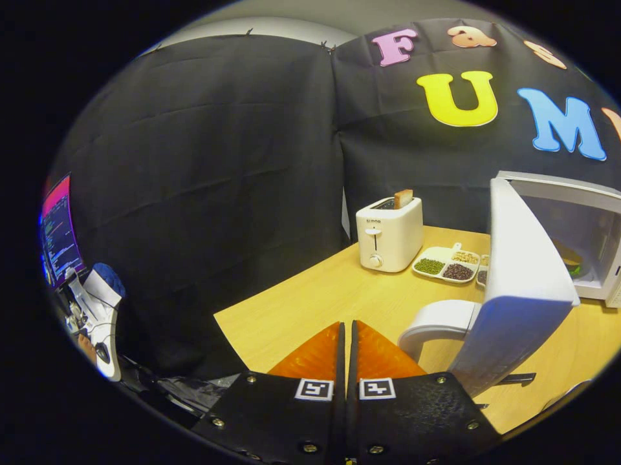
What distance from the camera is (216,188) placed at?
2.301ft

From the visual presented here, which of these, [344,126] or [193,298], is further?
[344,126]

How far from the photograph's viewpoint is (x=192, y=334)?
70.0 centimetres

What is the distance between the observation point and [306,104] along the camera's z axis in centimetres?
80.7

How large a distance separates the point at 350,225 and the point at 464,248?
0.671 meters

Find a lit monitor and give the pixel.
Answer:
[58,232]

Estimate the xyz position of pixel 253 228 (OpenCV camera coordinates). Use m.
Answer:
(-0.224, -0.017, 0.806)

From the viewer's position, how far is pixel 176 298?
0.664 meters

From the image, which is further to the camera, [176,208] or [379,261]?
[176,208]

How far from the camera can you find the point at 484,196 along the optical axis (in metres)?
0.561

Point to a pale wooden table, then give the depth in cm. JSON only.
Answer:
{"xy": [320, 297], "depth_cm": 45.5}

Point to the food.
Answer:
(571, 262)

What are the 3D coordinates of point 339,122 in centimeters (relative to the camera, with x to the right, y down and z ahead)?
(11.9, -63.9, 92.8)

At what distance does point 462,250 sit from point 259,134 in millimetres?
843

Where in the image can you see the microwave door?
(517,290)

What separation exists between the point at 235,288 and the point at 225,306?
102 mm

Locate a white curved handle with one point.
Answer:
(440,323)

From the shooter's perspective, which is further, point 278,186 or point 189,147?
point 278,186

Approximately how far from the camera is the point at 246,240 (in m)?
0.799

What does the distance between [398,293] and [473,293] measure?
0.514ft

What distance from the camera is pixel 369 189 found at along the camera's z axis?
94.6cm

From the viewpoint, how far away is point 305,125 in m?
0.833

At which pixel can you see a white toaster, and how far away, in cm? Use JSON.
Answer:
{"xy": [389, 236], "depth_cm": 44.2}
